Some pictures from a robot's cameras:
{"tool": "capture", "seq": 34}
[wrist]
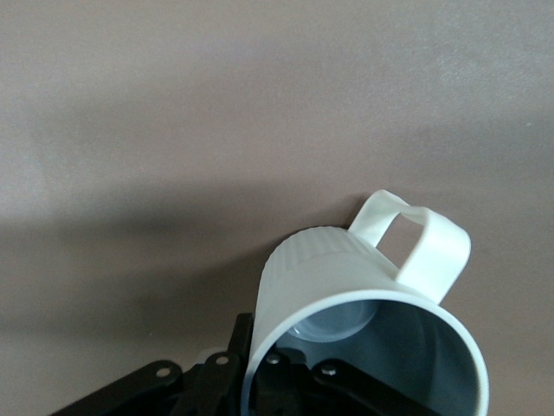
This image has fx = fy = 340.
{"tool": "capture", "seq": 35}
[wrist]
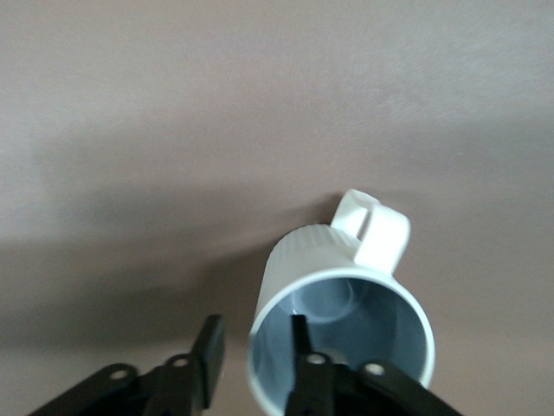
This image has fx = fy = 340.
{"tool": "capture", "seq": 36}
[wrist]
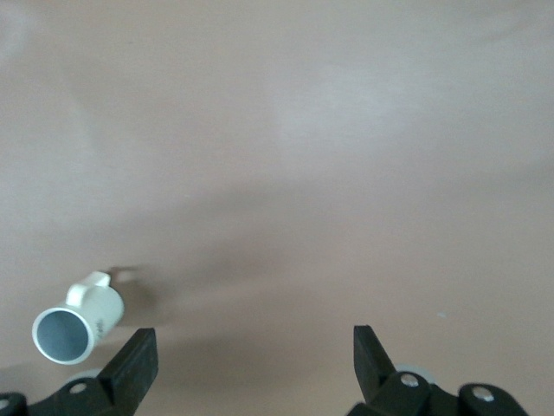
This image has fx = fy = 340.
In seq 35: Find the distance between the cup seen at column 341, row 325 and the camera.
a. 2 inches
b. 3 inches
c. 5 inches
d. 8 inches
d.
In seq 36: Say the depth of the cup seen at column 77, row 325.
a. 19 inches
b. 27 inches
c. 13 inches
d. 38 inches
a.
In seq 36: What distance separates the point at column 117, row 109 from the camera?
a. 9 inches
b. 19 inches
b.
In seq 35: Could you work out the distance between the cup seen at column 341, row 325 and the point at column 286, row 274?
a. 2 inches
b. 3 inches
b.
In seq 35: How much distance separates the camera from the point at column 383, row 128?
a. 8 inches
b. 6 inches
a.
